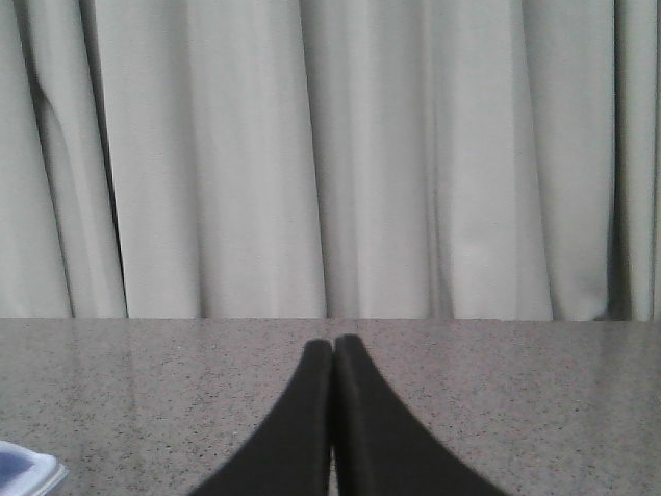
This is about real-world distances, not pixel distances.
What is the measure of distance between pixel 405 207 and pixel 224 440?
0.362 meters

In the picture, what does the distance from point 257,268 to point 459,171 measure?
0.291 metres

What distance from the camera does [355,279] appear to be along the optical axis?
0.681 meters

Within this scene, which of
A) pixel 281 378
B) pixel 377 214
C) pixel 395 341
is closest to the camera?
pixel 281 378

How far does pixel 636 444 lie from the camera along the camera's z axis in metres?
0.403

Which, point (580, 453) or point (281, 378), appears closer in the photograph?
point (580, 453)

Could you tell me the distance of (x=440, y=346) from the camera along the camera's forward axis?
0.585 meters

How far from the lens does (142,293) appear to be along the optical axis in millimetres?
680

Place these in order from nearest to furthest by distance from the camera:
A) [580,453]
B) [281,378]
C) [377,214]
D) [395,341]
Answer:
[580,453]
[281,378]
[395,341]
[377,214]

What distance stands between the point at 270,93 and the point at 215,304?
0.962 ft

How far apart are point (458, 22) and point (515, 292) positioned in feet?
1.125

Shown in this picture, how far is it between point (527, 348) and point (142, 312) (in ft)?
1.594

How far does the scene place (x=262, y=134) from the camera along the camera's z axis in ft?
2.080

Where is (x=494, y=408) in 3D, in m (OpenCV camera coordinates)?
(0.146, 0.142, 0.456)

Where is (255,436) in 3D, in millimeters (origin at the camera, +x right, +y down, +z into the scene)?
(-11, 28, 77)

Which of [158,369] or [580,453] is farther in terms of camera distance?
[158,369]

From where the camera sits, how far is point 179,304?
2.244 ft

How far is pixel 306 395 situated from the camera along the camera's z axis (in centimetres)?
8.8

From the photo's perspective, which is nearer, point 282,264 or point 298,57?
point 298,57

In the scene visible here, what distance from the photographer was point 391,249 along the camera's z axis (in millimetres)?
660

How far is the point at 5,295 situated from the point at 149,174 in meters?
0.266

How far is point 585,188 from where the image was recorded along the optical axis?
64.7cm

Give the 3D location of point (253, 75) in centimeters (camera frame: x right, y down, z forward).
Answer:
(-9.4, -21.0, 62.0)
